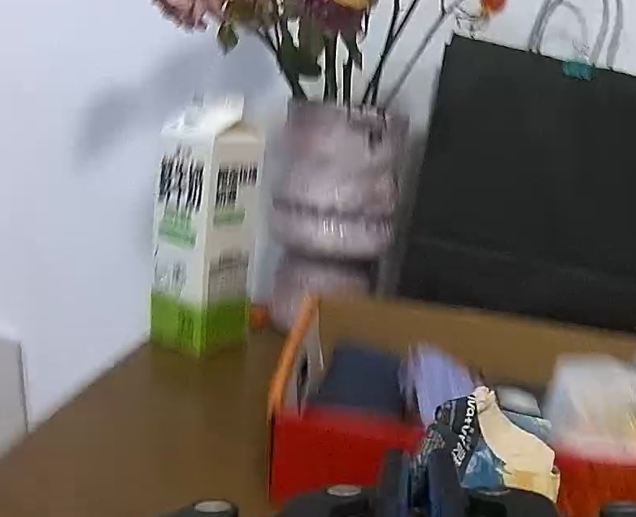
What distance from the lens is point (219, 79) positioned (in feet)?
2.25

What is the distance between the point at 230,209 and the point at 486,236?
0.23 metres

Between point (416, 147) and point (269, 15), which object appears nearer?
point (269, 15)

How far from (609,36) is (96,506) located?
0.63 metres

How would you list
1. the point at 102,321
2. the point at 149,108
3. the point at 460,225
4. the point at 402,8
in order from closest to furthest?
1. the point at 402,8
2. the point at 460,225
3. the point at 149,108
4. the point at 102,321

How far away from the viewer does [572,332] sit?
0.51 m

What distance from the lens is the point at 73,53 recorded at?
72.4cm

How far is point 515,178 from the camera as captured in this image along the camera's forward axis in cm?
53.0

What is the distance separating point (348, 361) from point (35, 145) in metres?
0.56

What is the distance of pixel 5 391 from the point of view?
87.3 centimetres

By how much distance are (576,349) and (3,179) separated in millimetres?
772

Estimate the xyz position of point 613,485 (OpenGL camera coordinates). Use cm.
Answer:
(17.0, -13.2, -30.7)

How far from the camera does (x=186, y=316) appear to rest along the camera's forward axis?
532 millimetres

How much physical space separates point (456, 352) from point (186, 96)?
0.43 metres

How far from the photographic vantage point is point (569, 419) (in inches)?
14.75

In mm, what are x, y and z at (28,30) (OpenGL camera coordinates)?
(-411, 316, -734)

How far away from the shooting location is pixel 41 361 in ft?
2.76

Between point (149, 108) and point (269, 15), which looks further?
point (149, 108)

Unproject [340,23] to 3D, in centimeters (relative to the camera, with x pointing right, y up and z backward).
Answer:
(1.3, 19.1, -46.8)

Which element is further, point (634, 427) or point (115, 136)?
point (115, 136)

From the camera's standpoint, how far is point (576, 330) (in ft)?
1.75

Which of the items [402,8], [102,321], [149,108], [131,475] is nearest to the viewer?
[131,475]

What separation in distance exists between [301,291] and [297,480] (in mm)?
287
